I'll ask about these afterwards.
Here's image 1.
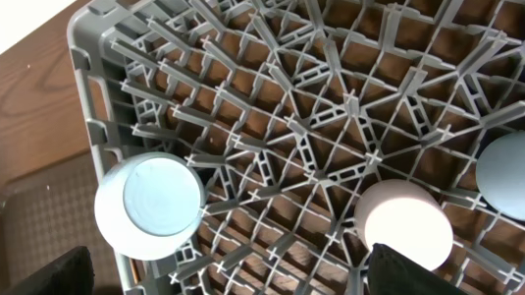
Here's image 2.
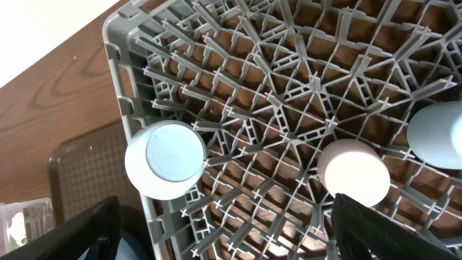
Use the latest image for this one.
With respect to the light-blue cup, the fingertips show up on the left side of the frame.
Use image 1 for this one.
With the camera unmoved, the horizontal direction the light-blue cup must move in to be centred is left.
